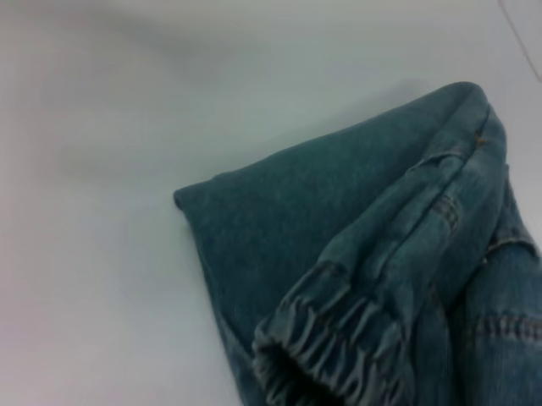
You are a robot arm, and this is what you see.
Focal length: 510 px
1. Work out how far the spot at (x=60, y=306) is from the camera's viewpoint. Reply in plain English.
From the lens, the spot at (x=60, y=306) is about 8.7 inches away.
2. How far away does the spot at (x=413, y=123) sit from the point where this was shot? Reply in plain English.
From the lens, the spot at (x=413, y=123) is about 10.1 inches away.
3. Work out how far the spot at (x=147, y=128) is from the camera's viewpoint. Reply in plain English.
The spot at (x=147, y=128) lies at roughly 10.8 inches from the camera.
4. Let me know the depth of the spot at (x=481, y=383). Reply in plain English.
The camera is separated from the spot at (x=481, y=383) by 8.3 inches.
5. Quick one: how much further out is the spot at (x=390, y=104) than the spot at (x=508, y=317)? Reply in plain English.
Measured from the camera, the spot at (x=390, y=104) sits behind the spot at (x=508, y=317) by 5.0 inches.
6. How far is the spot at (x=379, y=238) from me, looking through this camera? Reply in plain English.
The spot at (x=379, y=238) is at a depth of 7.8 inches.
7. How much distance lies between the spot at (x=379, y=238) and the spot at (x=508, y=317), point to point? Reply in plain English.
Between the spot at (x=379, y=238) and the spot at (x=508, y=317), the distance is 2.7 inches.
